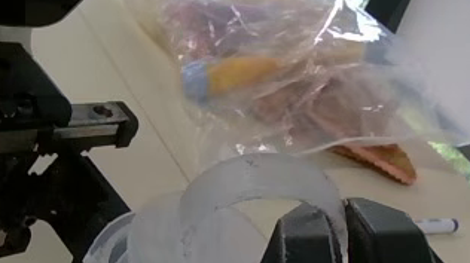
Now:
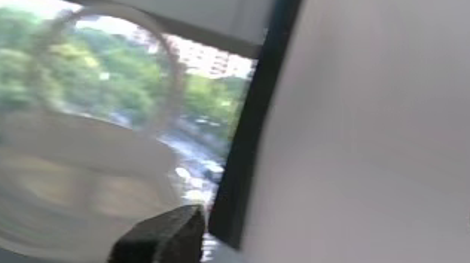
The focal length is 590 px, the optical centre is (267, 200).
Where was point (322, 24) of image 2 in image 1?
out of view
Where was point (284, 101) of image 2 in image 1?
out of view
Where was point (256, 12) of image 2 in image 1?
out of view
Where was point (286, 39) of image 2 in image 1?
out of view
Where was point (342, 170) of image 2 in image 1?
out of view
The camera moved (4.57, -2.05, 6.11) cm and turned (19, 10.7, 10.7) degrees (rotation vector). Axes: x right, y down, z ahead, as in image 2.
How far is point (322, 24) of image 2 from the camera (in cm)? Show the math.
Same point in image 1: out of view, so can't triangulate
Depth by eye: about 80.5 cm
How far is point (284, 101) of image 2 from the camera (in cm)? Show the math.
Same point in image 1: out of view, so can't triangulate
Depth by eye: about 84.7 cm
